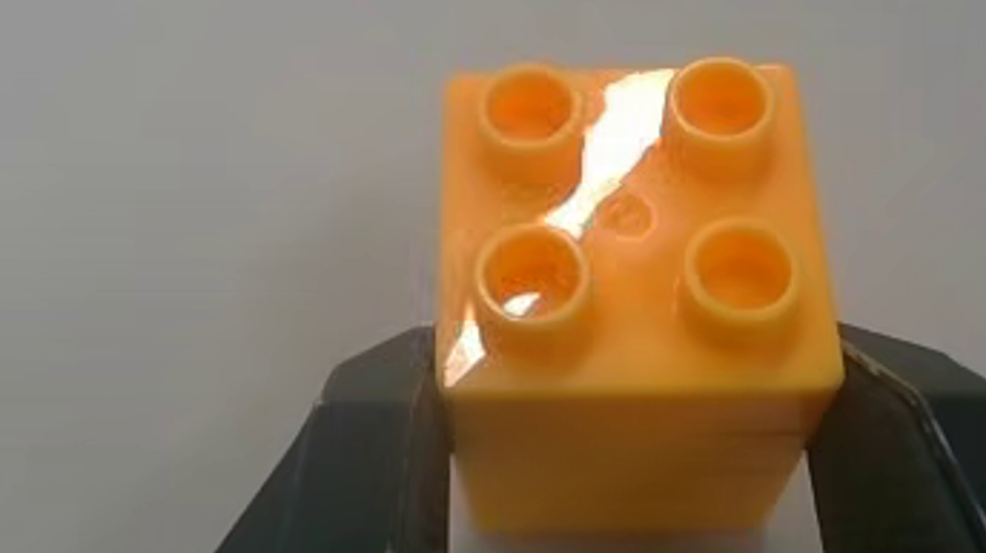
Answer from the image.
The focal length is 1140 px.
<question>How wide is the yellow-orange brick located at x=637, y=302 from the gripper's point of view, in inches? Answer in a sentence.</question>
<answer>The estimated width of the yellow-orange brick located at x=637, y=302 is 1.2 inches.</answer>
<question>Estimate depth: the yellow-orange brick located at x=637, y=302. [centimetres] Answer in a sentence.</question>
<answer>The range from the camera to the yellow-orange brick located at x=637, y=302 is 8.8 centimetres.</answer>
